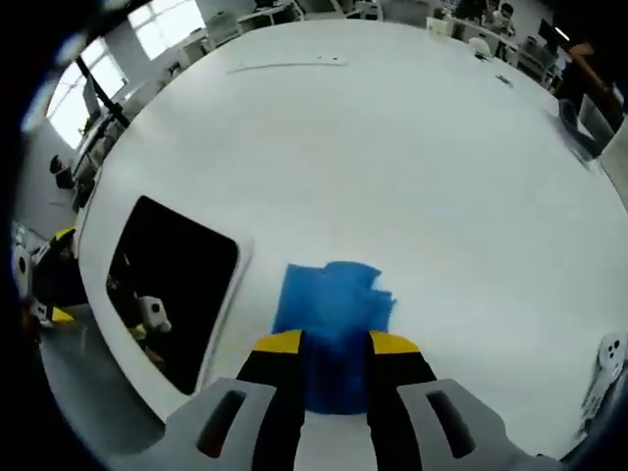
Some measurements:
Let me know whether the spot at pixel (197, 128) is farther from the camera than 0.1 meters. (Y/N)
Y
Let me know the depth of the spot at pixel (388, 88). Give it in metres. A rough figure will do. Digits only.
0.22
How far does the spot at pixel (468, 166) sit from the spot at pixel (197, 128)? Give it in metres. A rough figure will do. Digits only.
0.37
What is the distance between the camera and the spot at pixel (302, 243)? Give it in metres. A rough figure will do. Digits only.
0.16
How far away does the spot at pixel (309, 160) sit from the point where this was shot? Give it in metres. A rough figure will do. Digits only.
0.19
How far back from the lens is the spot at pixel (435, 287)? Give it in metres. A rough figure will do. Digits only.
0.14
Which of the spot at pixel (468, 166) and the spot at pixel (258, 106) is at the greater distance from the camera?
spot at pixel (258, 106)
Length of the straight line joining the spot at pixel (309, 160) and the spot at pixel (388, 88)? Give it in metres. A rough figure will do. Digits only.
0.18
